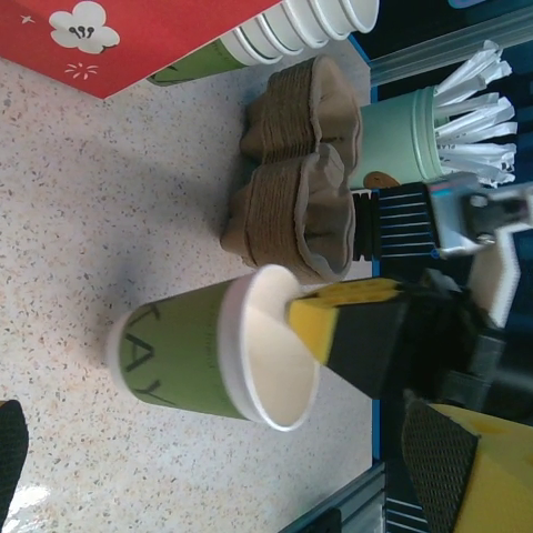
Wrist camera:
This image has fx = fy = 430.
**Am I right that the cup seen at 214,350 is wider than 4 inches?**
no

